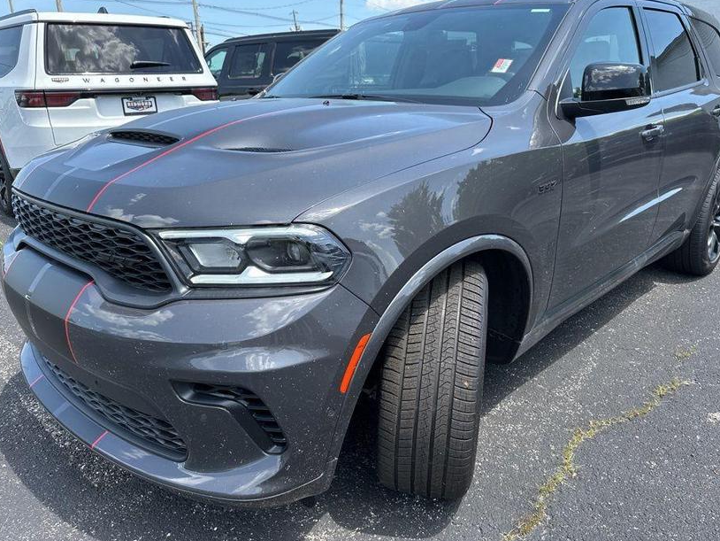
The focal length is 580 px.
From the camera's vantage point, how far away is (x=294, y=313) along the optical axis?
144 centimetres

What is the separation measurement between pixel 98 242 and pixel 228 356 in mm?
538

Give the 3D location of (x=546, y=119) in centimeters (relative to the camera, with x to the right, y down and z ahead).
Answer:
(70, -56, 215)

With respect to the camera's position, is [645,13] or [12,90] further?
[12,90]

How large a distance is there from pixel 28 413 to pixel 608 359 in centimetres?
274

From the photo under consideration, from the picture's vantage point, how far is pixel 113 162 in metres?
1.79

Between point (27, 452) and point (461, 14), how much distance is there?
2.67 m

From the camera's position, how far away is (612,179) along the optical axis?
97.8 inches

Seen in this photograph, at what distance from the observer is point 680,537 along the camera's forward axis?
1.83 meters

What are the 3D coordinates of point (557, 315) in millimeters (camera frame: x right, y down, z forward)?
(832, 190, 2431)

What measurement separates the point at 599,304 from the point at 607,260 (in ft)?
3.47

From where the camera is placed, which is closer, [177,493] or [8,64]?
[177,493]

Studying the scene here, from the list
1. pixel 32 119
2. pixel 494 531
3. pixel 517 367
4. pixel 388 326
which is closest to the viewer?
pixel 388 326

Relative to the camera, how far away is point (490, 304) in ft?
7.51

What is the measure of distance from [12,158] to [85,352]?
175 inches

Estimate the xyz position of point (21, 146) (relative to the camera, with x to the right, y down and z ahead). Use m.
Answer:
(-2.92, -1.07, 5.05)

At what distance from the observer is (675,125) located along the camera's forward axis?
2989 mm

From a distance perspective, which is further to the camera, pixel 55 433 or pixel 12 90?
pixel 12 90

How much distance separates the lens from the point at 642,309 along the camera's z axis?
354 centimetres

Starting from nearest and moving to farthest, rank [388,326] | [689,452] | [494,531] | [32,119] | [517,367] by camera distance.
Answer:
1. [388,326]
2. [494,531]
3. [689,452]
4. [517,367]
5. [32,119]

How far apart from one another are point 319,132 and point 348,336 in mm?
731

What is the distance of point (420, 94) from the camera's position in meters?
2.46

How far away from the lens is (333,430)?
5.22 ft
